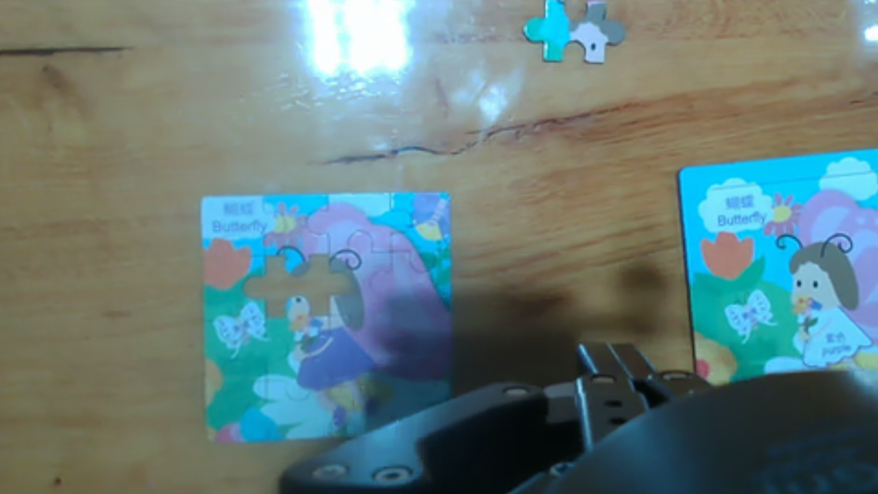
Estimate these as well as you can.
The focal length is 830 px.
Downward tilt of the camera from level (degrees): 82°
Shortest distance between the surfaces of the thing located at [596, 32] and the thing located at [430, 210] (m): 0.099 meters
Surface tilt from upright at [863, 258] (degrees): 89°
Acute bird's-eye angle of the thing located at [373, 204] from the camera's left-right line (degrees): 0°
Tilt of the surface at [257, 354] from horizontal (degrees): 2°
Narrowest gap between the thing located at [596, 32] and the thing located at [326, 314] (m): 0.099 meters
